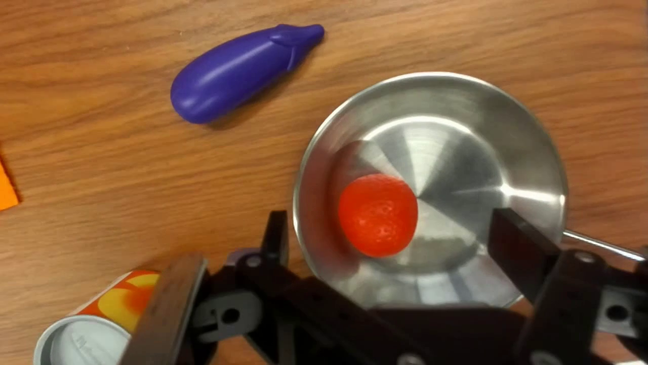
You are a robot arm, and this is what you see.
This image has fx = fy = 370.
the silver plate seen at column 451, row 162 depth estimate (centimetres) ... 22
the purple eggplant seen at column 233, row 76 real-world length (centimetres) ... 9
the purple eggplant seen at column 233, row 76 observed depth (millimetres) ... 194
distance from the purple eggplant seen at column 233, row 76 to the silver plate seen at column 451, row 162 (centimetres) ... 13
